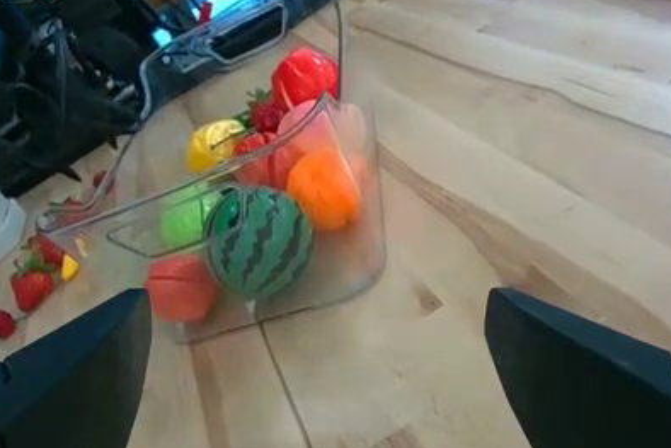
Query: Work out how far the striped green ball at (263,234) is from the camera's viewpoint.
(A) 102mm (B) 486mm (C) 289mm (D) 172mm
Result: C
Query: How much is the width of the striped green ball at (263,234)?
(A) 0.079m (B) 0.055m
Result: B
